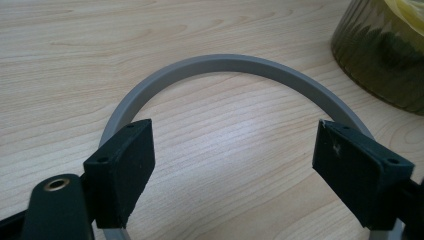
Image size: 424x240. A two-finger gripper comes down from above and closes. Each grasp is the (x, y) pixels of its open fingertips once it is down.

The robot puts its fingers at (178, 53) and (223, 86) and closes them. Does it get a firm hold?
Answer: Yes

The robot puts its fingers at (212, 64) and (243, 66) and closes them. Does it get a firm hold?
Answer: No

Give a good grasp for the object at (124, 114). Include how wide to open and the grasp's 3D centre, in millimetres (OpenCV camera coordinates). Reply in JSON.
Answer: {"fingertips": [[224, 50], [230, 83]], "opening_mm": 52, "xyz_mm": [16, -56, 222]}

